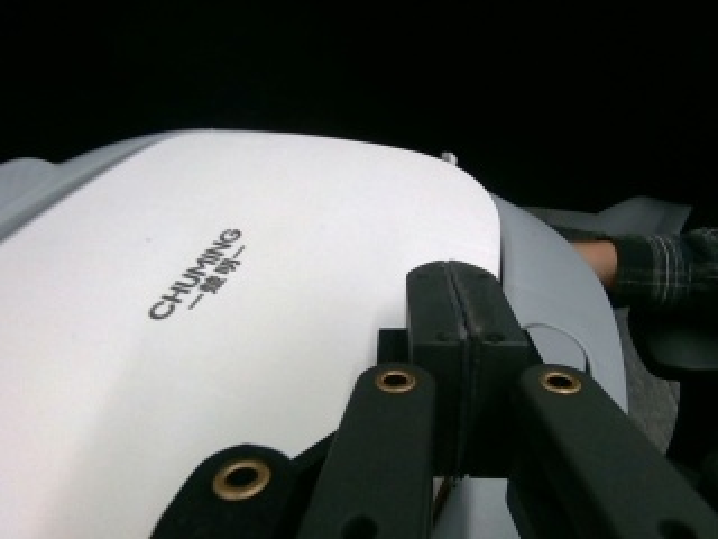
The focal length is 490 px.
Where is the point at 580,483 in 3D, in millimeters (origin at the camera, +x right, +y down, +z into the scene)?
(25, 24, 52)

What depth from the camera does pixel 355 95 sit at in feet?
3.958

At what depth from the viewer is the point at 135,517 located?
3.19 inches

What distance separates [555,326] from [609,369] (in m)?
0.018

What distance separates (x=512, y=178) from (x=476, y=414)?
1.322 meters

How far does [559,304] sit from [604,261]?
295mm

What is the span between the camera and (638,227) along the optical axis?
1.341m

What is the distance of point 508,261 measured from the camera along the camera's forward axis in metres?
0.153

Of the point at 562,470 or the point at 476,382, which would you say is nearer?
the point at 562,470

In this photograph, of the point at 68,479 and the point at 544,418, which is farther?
the point at 68,479

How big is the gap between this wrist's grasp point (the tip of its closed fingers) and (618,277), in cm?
34.2

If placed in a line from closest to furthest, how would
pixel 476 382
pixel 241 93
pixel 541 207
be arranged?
pixel 476 382, pixel 241 93, pixel 541 207

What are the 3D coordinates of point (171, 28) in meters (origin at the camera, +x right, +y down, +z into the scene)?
(-0.421, -0.547, 1.141)

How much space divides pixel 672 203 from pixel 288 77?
1087 mm

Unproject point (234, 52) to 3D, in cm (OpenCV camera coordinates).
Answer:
(-28.8, -50.7, 116.7)

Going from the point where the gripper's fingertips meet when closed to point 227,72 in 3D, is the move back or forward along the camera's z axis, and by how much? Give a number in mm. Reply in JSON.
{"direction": "forward", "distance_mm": 1088}

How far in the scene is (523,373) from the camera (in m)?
0.072

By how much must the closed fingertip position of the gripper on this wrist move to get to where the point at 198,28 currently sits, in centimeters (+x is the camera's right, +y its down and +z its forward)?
(-38.0, -55.4, 102.4)

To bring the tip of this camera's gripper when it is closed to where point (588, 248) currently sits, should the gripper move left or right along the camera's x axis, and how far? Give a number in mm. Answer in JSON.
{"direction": "right", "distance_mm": 177}

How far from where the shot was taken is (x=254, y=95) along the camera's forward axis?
1.232 m

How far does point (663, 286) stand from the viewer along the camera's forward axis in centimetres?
38.3

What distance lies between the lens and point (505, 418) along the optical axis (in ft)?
0.258

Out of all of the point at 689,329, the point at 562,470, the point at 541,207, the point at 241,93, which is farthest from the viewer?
the point at 541,207

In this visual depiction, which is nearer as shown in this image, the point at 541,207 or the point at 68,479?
the point at 68,479

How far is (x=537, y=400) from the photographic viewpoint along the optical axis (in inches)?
2.60

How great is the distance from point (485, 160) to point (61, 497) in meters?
1.301

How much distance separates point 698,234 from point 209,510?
1.534 feet
